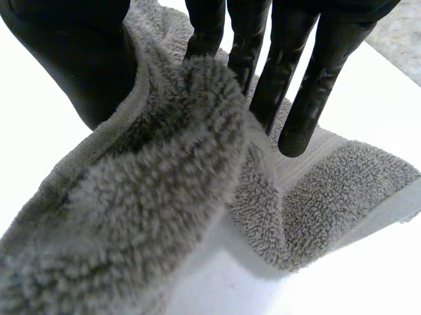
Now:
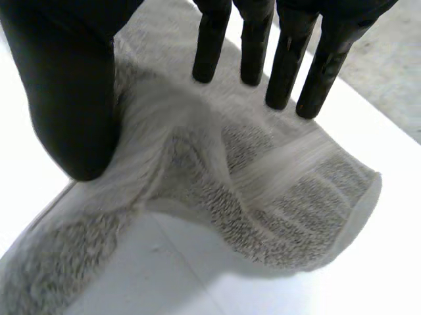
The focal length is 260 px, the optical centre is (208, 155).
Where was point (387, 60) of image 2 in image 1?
out of view
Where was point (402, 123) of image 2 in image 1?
out of view
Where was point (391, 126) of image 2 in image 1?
out of view
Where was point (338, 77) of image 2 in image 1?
[392, 65]
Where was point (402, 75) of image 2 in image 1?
out of view
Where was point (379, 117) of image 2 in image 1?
out of view
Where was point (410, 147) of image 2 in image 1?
out of view
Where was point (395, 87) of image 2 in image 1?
out of view
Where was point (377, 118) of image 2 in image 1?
out of view
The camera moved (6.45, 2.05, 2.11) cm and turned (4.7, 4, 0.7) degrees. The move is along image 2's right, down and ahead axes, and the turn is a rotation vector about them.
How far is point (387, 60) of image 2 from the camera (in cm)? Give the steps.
Match in image 1: out of view, so can't triangulate
Estimated depth ≈ 49.4 cm
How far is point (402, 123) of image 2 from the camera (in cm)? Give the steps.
Match in image 1: out of view, so can't triangulate
Estimated depth ≈ 50.8 cm
